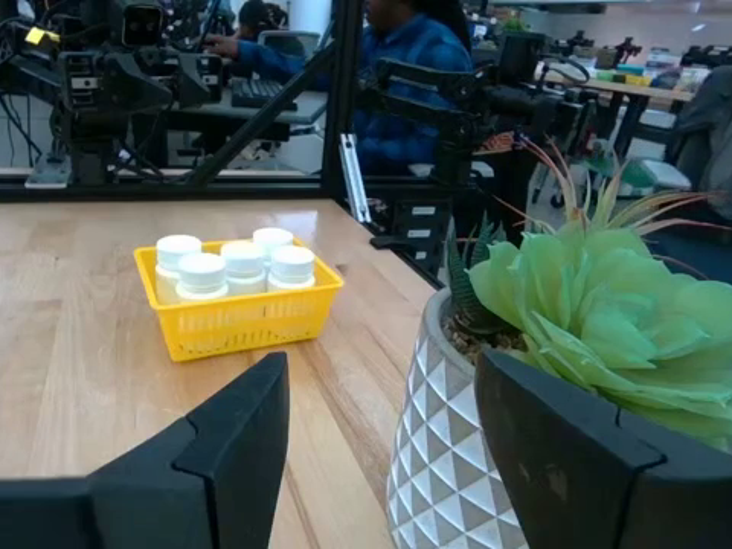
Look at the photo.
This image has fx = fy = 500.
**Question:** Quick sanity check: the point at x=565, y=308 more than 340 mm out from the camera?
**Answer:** No

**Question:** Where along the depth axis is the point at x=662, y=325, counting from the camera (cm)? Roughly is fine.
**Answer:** 16 cm

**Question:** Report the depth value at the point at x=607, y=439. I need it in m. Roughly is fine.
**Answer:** 0.07 m

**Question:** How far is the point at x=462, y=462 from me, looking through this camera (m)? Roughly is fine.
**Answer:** 0.20 m

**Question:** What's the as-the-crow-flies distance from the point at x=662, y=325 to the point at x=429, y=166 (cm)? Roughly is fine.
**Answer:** 74 cm

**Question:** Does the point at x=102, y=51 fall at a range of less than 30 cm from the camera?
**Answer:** No

